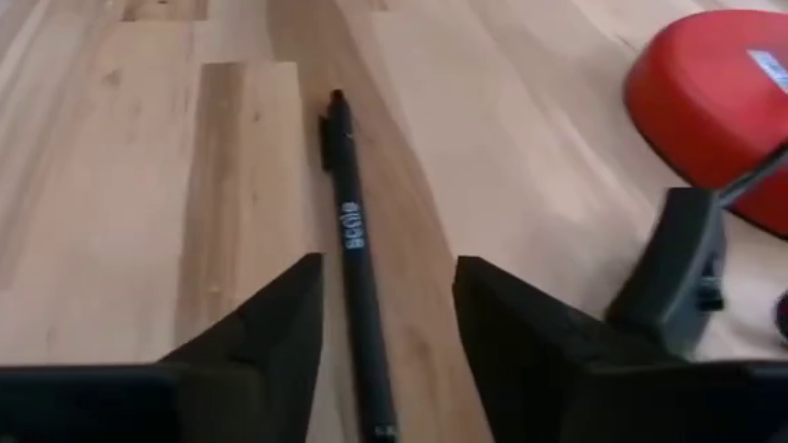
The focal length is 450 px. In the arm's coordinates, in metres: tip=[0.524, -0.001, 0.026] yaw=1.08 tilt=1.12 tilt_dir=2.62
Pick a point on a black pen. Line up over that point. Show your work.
Black pen: at (335, 124)
Spot straight below the gripper: (382, 327)
Error right in the image ≈ -0.016 m
Error up in the image ≈ 0.085 m
Image right, in the arm's axes = (cos(yaw), sin(yaw)) = (cos(1.08), sin(1.08)) = (0.471, 0.882)
Image up, in the arm's axes = (-sin(yaw), cos(yaw)) = (-0.882, 0.471)
Move = error right × image right + error up × image up = -0.016 × (0.471, 0.882) + 0.085 × (-0.882, 0.471) = (-0.083, 0.026) m
New position = tip + move = (0.524, -0.001) + (-0.083, 0.026) = (0.441, 0.025) m
Length of the move = √((-0.083)² + 0.026²) = 0.087 m
Lined up before moving (within 0.02 m)? 0.087 ≥ 0.02, so no
